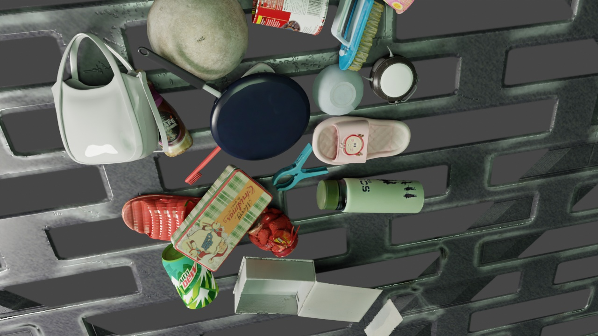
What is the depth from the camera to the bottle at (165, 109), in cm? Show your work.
Edges: (141, 69), (171, 157)
True size parallel to the image plane ~ 17.2 cm
Size in pixels = sqrt((171 - 141)**2 + (157 - 69)**2) = 93 px
Focal length ~ 430 px
Distance from the camera = focal length * true size / size in pixels = 430 * 17.2 / 93 = 79.5 cm
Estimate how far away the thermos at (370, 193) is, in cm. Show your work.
Edges: (316, 195), (424, 195)
True size parallel to the image plane ~ 24.1 cm
Size in pixels = 424 - 316 = 108 px
Distance from the camera = focal length * true size / size in pixels = 430 * 24.1 / 108 = 96.0 cm
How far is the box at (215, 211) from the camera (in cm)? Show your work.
Edges: (251, 178), (189, 258)
True size parallel to the image plane ~ 20.9 cm
Size in pixels = sqrt((251 - 189)**2 + (258 - 178)**2) = 101 px
Distance from the camera = focal length * true size / size in pixels = 430 * 20.9 / 101 = 89.0 cm
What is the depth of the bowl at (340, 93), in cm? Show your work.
Edges: (337, 64), (337, 115)
True size parallel to the image plane ~ 10.3 cm
Size in pixels = 115 - 64 = 51 px
Distance from the camera = focal length * true size / size in pixels = 430 * 10.3 / 51 = 86.8 cm
